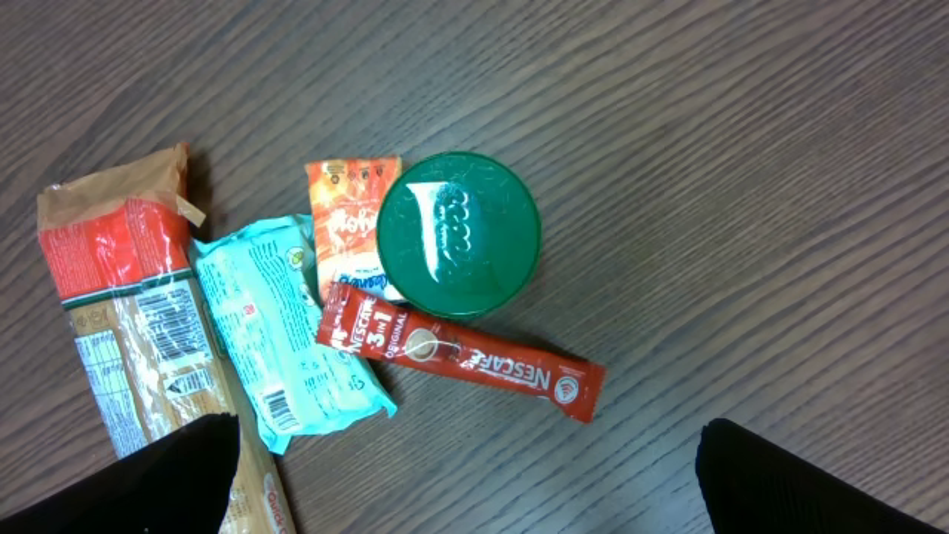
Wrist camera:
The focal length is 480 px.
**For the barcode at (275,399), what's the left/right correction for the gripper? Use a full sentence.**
Measured left/right from the fingertips, the barcode at (275,399) sits 10.8 centimeters left.

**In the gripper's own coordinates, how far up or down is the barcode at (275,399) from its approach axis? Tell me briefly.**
Move the gripper 10.5 centimeters down.

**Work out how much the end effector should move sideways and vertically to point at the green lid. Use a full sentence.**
Getting the TCP in line with the green lid takes 0.5 centimeters left and 0.9 centimeters up.

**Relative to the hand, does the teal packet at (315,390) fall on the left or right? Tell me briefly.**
Measured against the claw, the teal packet lies left.

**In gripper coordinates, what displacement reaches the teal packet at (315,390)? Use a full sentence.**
Move the gripper 8.5 centimeters left, 9.9 centimeters down and 13.6 centimeters forward.

